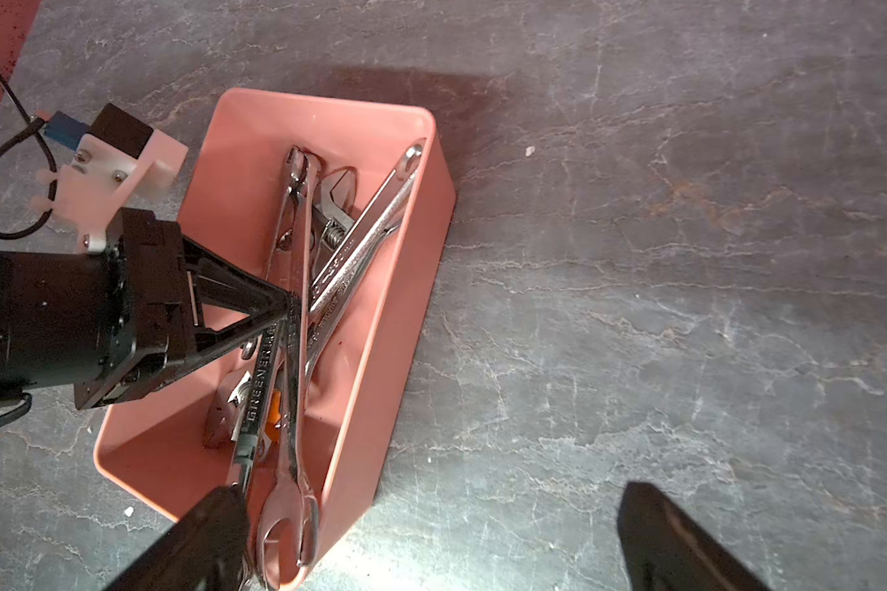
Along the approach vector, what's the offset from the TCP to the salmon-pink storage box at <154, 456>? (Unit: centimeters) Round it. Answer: 13 centimeters
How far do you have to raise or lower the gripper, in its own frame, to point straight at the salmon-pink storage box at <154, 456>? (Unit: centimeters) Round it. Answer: down: 13 centimeters
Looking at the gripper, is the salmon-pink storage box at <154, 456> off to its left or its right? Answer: left
